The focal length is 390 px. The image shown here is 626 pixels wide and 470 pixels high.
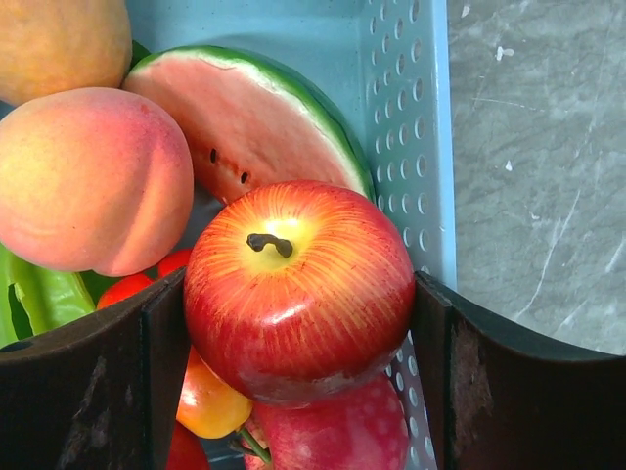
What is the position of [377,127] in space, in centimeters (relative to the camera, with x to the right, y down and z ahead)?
(2.8, -5.2, 19.3)

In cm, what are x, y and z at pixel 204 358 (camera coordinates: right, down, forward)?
(-3.5, 3.8, 11.5)

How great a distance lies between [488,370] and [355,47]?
0.604ft

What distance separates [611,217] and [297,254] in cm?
23.5

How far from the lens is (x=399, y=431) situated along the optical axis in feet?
0.542

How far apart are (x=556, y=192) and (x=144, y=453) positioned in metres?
0.251

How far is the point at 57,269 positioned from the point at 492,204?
0.733 feet

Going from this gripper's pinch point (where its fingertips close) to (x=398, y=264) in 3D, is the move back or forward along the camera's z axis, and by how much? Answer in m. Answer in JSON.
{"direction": "back", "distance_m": 0.031}

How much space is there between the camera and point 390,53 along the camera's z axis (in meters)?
0.171

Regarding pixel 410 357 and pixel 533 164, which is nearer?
pixel 410 357

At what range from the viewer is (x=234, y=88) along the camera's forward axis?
0.151 metres

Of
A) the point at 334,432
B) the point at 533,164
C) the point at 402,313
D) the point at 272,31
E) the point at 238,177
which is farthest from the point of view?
the point at 533,164

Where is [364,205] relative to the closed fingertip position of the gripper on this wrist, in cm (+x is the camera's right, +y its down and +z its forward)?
(1.7, -2.6, -2.3)

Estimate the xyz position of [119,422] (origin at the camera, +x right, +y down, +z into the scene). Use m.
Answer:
(-0.042, 0.040, 0.080)

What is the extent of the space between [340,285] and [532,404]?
5.5cm

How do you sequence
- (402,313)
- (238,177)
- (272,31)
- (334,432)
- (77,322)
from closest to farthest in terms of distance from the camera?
(77,322) < (402,313) < (334,432) < (238,177) < (272,31)

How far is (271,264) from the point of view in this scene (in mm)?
112

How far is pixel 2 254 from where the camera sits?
0.488ft

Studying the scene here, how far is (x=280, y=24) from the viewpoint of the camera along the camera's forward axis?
0.204 metres

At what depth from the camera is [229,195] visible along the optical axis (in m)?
0.183

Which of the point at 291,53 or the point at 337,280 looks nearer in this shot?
the point at 337,280

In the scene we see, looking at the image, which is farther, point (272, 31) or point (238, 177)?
point (272, 31)

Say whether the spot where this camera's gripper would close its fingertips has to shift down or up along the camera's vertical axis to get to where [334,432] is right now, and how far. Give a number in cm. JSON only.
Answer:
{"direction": "down", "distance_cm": 6.3}

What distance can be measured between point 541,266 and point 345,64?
0.172 meters

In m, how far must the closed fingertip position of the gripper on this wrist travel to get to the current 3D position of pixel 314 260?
0.039

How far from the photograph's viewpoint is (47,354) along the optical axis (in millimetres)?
61

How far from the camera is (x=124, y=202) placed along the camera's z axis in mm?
135
